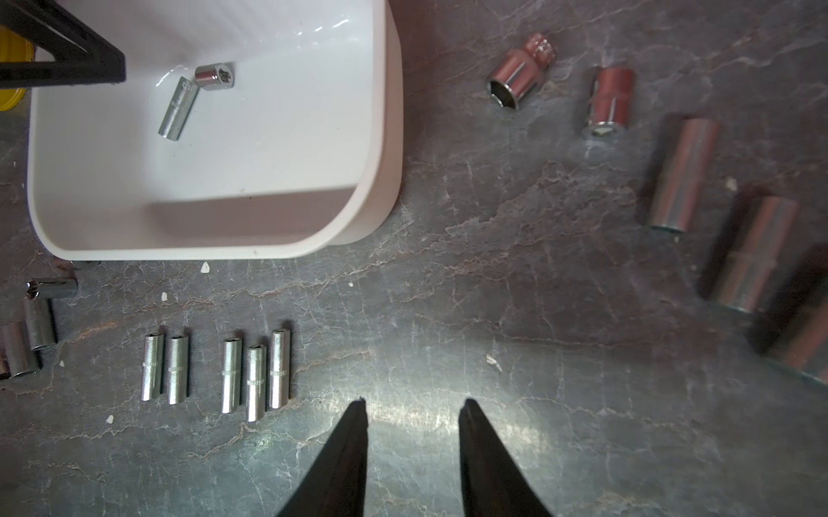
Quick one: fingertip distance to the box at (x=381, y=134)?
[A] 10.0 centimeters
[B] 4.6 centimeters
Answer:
[A]
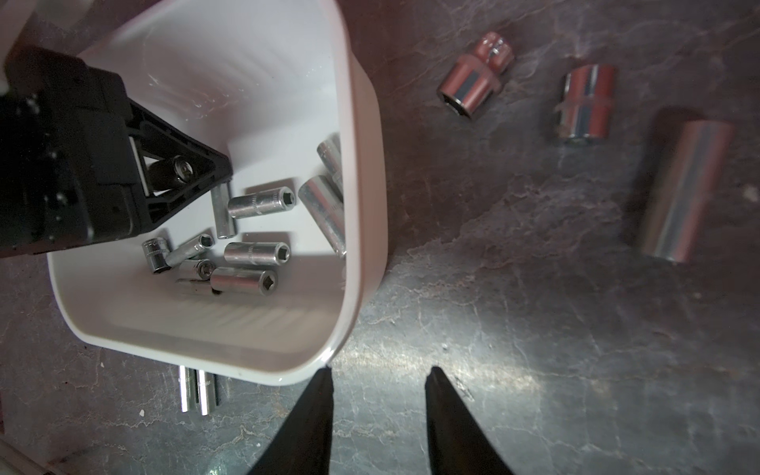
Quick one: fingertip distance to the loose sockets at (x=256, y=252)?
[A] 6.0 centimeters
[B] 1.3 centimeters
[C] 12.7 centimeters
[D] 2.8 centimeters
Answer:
[C]
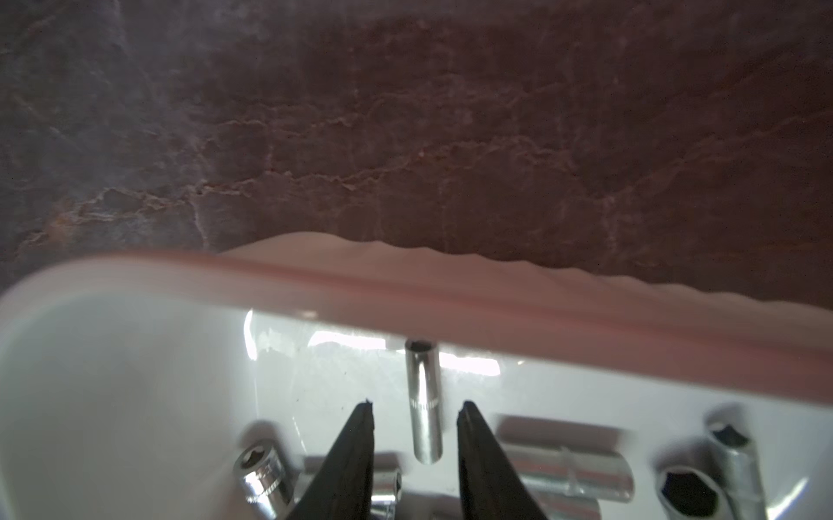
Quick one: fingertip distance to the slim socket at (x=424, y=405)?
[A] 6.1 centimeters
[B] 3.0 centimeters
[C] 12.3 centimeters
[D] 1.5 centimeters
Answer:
[D]
